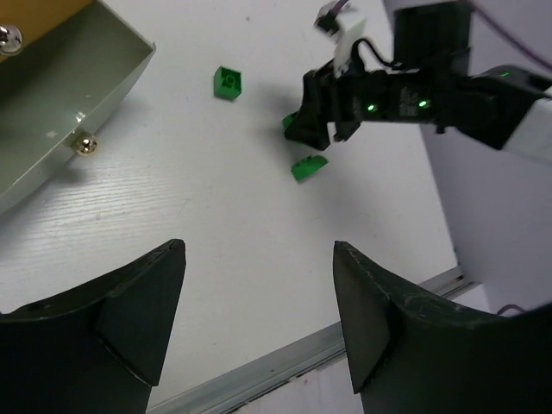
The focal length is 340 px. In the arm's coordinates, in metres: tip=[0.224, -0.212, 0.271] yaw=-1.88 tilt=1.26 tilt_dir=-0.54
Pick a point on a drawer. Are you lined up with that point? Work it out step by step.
Drawer: pixel (60, 95)
Where the gripper would land if lowered straight down: (124, 285)
Error right in the image ≈ -0.090 m
Error up in the image ≈ 0.181 m
Image right, in the arm's axes = (cos(yaw), sin(yaw)) = (cos(-1.88), sin(-1.88)) = (-0.304, -0.953)
Image up, in the arm's axes = (-sin(yaw), cos(yaw)) = (0.953, -0.304)
Move = error right × image right + error up × image up = -0.090 × (-0.304, -0.953) + 0.181 × (0.953, -0.304) = (0.200, 0.031) m
New position = tip + move = (0.224, -0.212) + (0.200, 0.031) = (0.424, -0.181) m
Length of the move = √(0.200² + 0.031²) = 0.202 m
Lined up (within 0.02 m)? 0.202 ≥ 0.02, so no
